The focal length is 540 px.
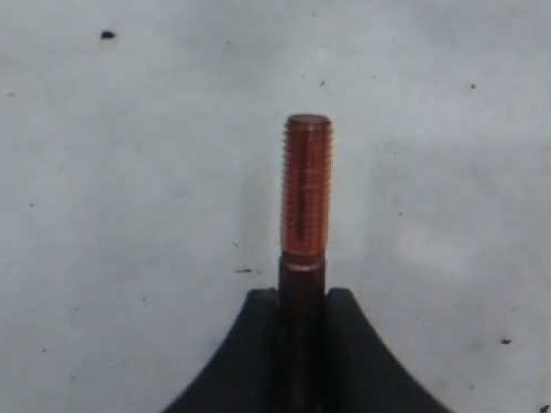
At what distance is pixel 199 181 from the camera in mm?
168

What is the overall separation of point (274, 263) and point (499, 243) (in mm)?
71

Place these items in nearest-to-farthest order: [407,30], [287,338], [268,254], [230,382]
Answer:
[230,382] → [287,338] → [407,30] → [268,254]

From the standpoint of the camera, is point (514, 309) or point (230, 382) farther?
point (514, 309)

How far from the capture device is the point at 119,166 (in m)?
0.168

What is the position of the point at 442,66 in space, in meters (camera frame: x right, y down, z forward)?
(0.048, -0.040, 0.152)

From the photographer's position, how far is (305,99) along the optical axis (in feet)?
0.517

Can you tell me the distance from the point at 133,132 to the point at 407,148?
0.083 metres

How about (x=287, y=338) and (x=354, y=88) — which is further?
(x=354, y=88)

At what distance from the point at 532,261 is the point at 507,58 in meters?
0.064

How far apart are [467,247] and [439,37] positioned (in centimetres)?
6.5

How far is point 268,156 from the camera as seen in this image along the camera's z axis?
16.4 cm

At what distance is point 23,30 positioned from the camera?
157mm

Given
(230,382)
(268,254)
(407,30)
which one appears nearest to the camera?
(230,382)

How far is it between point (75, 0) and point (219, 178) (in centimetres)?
6.4

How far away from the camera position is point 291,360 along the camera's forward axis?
0.347ft

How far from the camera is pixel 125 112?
16.3cm

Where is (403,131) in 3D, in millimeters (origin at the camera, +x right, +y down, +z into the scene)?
(38, -22, 158)

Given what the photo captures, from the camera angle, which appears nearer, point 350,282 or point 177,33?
point 177,33

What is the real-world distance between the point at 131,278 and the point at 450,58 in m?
0.120

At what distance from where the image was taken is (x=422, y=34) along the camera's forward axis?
5.89 inches

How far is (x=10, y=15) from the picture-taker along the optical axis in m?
0.156

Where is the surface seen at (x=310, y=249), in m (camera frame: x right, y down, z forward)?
(0.007, 0.008, 0.103)
